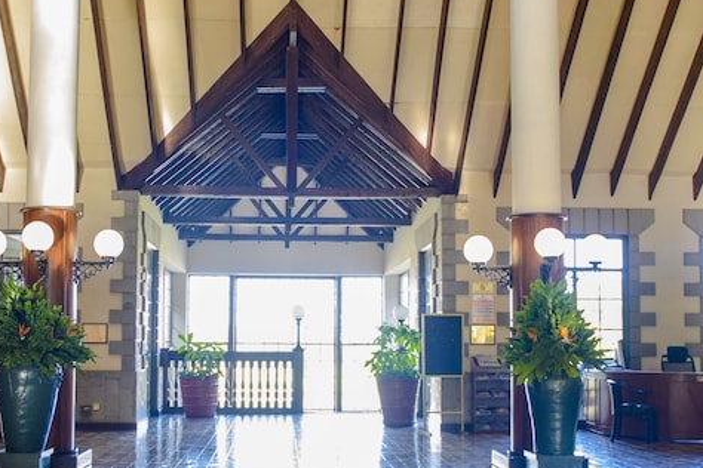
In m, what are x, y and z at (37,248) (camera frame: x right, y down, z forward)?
(-2.51, 0.11, 7.11)

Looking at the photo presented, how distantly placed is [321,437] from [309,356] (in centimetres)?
775

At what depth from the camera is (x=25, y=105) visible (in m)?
10.2

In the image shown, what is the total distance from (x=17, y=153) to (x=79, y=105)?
1023mm

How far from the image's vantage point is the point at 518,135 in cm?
785

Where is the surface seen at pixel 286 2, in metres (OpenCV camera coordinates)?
(-0.72, -2.52, 9.97)

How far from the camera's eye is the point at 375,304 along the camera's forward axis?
18.2m

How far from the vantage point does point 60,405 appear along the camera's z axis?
7.28 metres

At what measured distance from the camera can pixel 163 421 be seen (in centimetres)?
1175

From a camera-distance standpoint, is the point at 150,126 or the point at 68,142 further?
the point at 150,126

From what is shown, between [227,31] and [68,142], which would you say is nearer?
[68,142]

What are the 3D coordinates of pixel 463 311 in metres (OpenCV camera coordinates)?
(1.38, 0.98, 11.26)

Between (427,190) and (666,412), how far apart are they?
3.78 metres

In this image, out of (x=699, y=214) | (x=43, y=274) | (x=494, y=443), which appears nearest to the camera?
(x=43, y=274)

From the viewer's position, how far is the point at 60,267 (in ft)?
24.1

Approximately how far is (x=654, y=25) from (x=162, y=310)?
8.66 m

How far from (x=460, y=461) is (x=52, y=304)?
3900 mm

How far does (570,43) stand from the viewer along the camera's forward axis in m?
9.79

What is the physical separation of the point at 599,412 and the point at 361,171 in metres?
5.16

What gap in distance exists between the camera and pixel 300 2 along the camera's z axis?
9988 millimetres

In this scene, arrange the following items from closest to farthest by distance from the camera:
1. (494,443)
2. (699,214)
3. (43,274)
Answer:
(43,274)
(494,443)
(699,214)

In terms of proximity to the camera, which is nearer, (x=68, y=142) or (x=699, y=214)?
(x=68, y=142)

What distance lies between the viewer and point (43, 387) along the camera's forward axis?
665 centimetres
